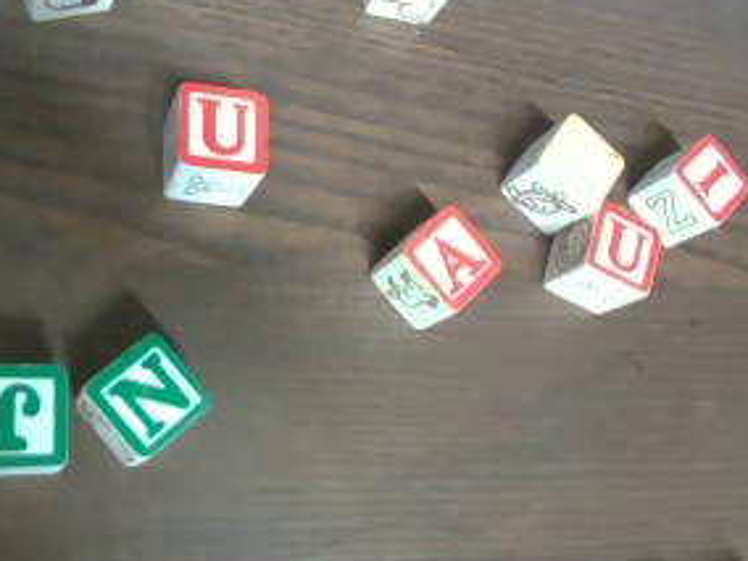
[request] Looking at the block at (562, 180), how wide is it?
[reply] roughly 41 mm
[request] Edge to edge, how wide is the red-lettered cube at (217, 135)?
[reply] roughly 34 mm
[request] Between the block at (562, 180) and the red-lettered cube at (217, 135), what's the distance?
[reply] roughly 137 mm
